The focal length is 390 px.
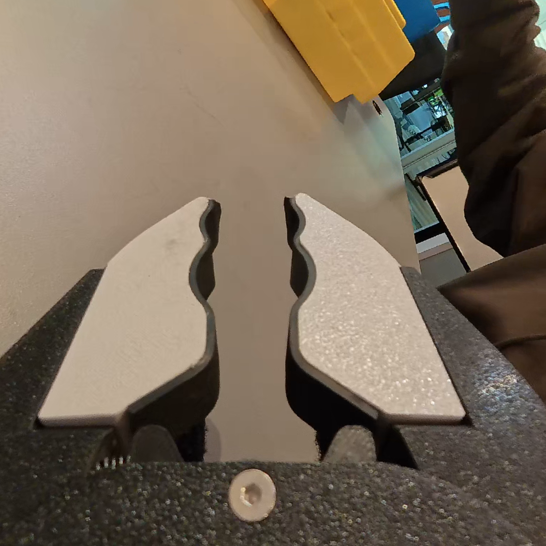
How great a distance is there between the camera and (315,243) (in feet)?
0.334

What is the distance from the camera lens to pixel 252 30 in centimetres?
35.3

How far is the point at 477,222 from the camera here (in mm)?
537

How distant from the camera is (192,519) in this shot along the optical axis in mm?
51

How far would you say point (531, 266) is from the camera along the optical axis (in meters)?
0.393

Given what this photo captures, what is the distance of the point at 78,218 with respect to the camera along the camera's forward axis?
0.144 meters

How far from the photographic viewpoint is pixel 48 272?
0.423 ft

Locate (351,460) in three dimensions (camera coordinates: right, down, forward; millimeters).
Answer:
(11, 26, 61)

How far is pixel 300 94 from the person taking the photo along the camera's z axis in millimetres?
387

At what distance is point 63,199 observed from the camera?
14.1 cm
